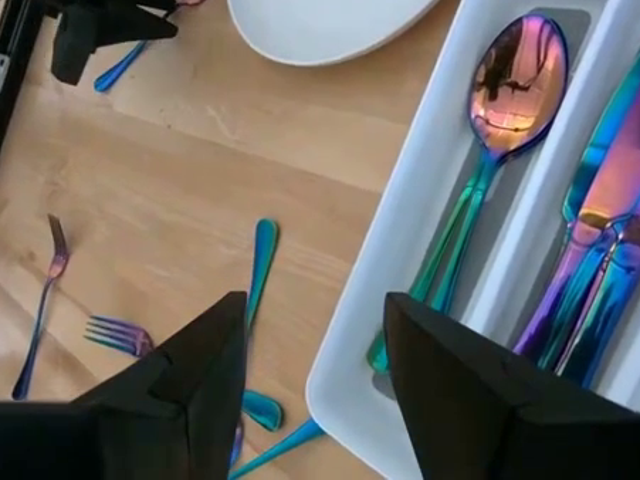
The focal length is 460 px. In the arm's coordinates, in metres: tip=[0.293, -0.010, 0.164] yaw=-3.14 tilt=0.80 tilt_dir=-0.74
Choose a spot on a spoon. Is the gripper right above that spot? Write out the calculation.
Spoon: pixel (495, 102)
Going straight down, the gripper lands at: (477, 300)
Gap right in the image ~ 0.015 m
Gap up in the image ~ 0.100 m
Image right, in the arm's axes = (cos(yaw), sin(yaw)) = (cos(-3.14), sin(-3.14)) = (-1.000, -0.002)
Image up, in the arm's axes = (-sin(yaw), cos(yaw)) = (0.002, -1.000)
Move = gap right * image right + gap up * image up = 0.015 * (-1.000, -0.002) + 0.100 * (0.002, -1.000) = (-0.015, -0.100) m
Target = tip + move = (0.293, -0.010) + (-0.015, -0.100) = (0.278, -0.110) m
Length of the move = sqrt((-0.015)**2 + (-0.100)**2) = 0.101 m
Lined up (within 0.02 m)? 0.101 >= 0.02, so no
